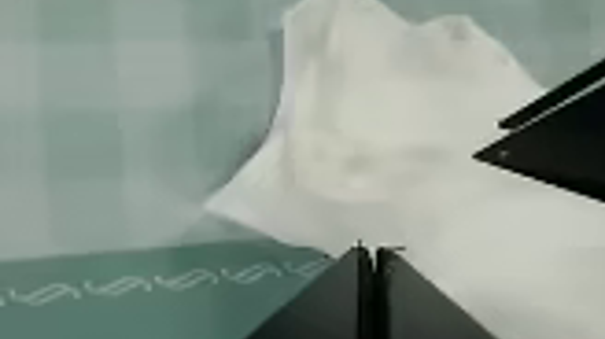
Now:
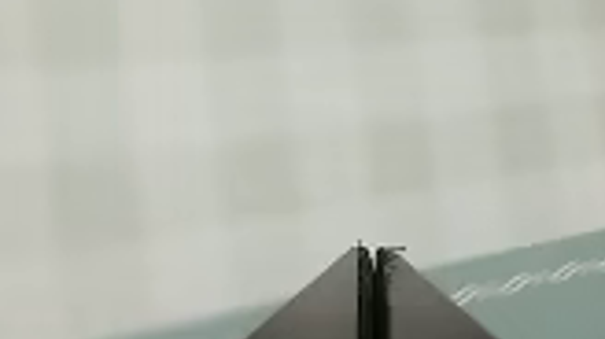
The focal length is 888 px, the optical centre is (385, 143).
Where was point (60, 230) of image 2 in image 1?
[213, 148]
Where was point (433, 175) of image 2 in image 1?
hidden
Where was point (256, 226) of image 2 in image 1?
[369, 164]
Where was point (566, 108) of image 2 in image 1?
out of view
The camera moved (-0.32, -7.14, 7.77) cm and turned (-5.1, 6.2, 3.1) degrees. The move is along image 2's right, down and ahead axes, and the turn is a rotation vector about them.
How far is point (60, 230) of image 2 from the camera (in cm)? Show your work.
In image 1: (213, 148)
Lens distortion: small
With the camera's turn undone = (213, 148) rotated by (5.1, -6.2, -3.1) degrees = (108, 80)
Parallax in y = 80 - 230 = -150 px
Pixels from centre = 80 - 143 = -63 px
Depth = (focal length · move down - pixels from centre · move ahead) / parallax = (888 · (-7.14) - (-63) · 7.77) / (-150) = (-6340.32 - (-489.51)) / (-150) = -5850.81 / (-150) = 39.0 cm
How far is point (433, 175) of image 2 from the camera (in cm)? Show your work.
In image 1: hidden, so can't triangulate
Depth by eye ≈ 47.3 cm
